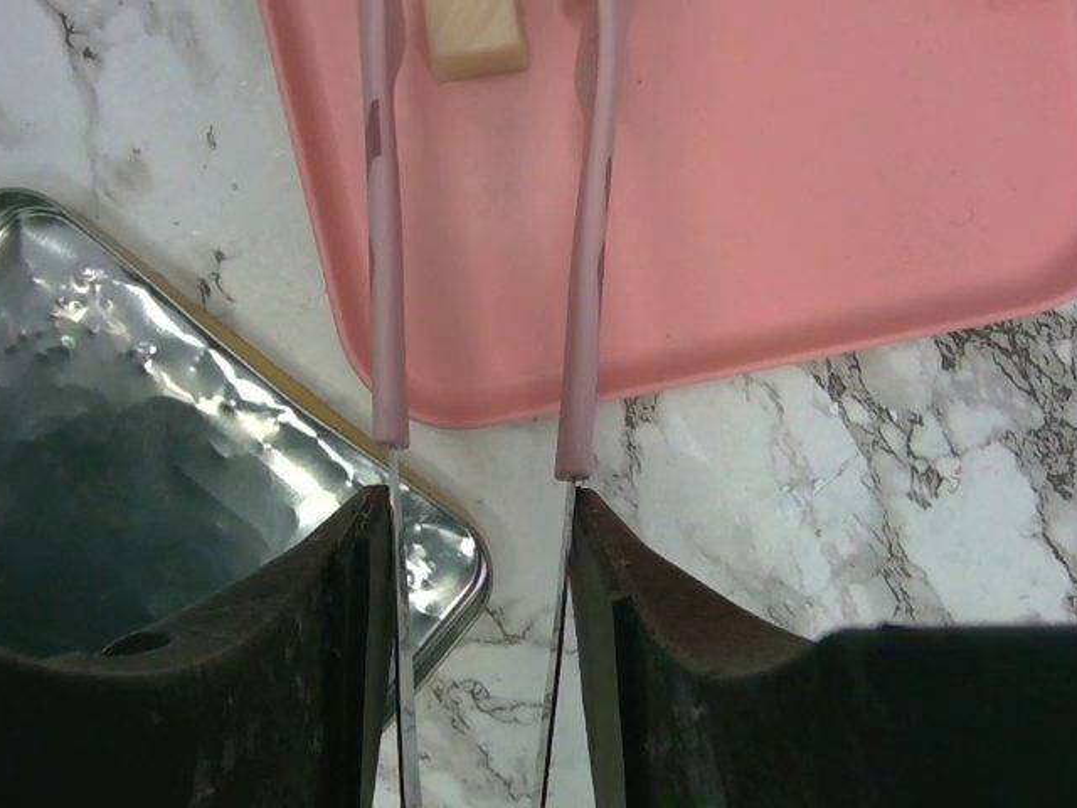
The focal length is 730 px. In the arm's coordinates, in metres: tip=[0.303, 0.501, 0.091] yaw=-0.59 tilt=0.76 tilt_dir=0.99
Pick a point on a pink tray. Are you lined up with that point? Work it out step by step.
Pink tray: pixel (884, 159)
Where the gripper would land if lowered straight down: (495, 445)
Offset right in the image ≈ 0.110 m
Offset up in the image ≈ 0.081 m
Image right, in the arm's axes = (cos(yaw), sin(yaw)) = (cos(-0.59), sin(-0.59)) = (0.831, -0.556)
Image up, in the arm's axes = (-sin(yaw), cos(yaw)) = (0.556, 0.831)
Move = offset right × image right + offset up × image up = 0.110 × (0.831, -0.556) + 0.081 × (0.556, 0.831) = (0.136, 0.006) m
Goal = tip + move = (0.303, 0.501) + (0.136, 0.006) = (0.439, 0.507) m
Distance to move = √(0.136² + 0.006²) = 0.136 m
Lined up (within 0.02 m)? 0.136 ≥ 0.02, so no
